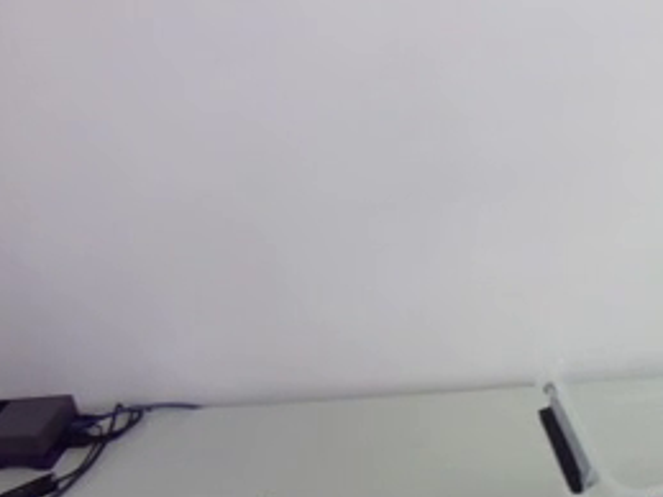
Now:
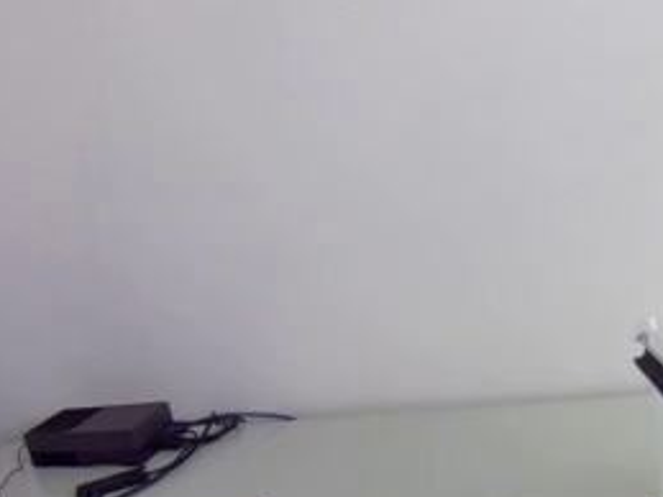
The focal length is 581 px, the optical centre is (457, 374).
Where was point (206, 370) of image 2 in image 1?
[107, 360]
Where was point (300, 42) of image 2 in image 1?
[194, 8]
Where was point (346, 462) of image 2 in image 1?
[249, 469]
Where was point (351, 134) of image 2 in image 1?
[248, 112]
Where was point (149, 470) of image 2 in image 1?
[59, 475]
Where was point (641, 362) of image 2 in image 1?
[545, 416]
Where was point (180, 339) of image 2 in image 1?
[79, 329]
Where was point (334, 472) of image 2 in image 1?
[237, 482]
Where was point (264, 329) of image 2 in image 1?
[163, 318]
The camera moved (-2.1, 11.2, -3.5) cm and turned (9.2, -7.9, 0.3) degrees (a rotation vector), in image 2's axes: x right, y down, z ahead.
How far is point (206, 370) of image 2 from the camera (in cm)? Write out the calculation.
Same point in image 1: (107, 360)
Lens distortion: too large to triangulate
Estimated depth ≈ 84.2 cm
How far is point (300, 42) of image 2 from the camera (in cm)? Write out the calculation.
Same point in image 1: (194, 8)
Lens distortion: too large to triangulate
Estimated depth ≈ 68.2 cm
